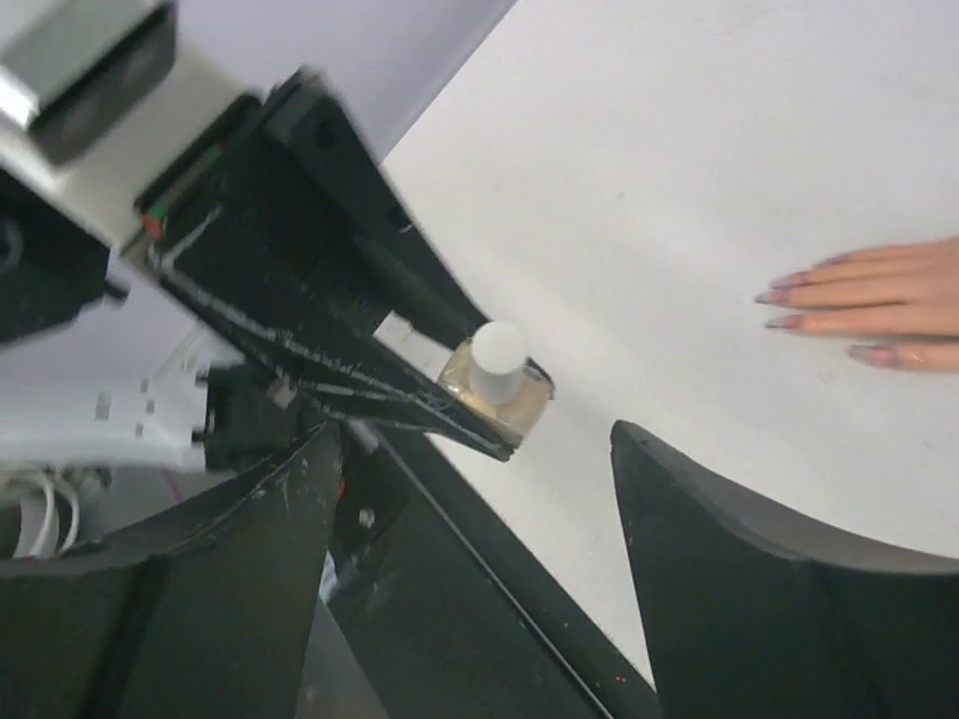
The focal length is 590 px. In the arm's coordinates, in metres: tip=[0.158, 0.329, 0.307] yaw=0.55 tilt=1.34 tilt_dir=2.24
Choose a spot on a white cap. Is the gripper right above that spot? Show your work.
White cap: pixel (498, 351)
Spot straight below the gripper: (682, 555)
Offset right in the picture ≈ 0.006 m (measured in the arm's xy plane; from this camera angle, the point appears left of the landing spot)
Offset up in the picture ≈ 0.023 m
Picture right, in the arm's axes = (cos(yaw), sin(yaw)) = (cos(0.55), sin(0.55)) = (0.853, 0.523)
Picture up, in the arm's axes = (-sin(yaw), cos(yaw)) = (-0.523, 0.853)
Move = offset right · picture right + offset up · picture up = 0.006 · (0.853, 0.523) + 0.023 · (-0.523, 0.853) = (-0.007, 0.023) m
New position = tip + move = (0.158, 0.329) + (-0.007, 0.023) = (0.151, 0.352) m
Length of the move = √((-0.007)² + 0.023²) = 0.024 m
Lined up (within 0.02 m)? 0.024 ≥ 0.02, so no
